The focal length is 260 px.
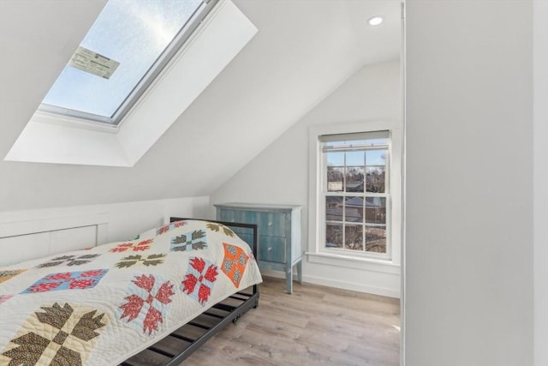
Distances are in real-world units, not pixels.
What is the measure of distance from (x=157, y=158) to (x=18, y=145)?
830 mm

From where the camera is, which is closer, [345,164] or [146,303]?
[146,303]

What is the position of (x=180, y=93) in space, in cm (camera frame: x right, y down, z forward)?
(-67, -63, 185)

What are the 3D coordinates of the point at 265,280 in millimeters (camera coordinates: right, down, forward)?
(-97, 1165, 3105)

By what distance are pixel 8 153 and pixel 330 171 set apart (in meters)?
2.67

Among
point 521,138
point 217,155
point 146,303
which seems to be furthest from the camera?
point 217,155

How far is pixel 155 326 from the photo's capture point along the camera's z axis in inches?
54.4

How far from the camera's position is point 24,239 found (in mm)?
1771

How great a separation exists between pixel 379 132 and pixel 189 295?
2.32m

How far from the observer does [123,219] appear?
8.05ft

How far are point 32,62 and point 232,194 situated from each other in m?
2.47

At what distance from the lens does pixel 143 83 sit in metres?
1.87

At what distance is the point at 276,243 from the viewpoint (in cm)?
277

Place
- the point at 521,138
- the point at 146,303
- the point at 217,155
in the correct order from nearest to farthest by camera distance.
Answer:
the point at 521,138 → the point at 146,303 → the point at 217,155

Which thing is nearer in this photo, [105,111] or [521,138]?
[521,138]

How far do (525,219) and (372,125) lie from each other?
8.67 feet

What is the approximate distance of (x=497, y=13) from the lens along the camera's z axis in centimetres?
31

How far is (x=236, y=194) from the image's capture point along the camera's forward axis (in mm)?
3457

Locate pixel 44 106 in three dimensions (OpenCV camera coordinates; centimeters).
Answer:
(-141, -47, 159)

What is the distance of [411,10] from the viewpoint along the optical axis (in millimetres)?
400

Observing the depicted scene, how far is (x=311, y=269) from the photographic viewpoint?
3.02 metres

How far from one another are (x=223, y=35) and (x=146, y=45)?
0.51m

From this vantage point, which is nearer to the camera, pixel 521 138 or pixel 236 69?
pixel 521 138
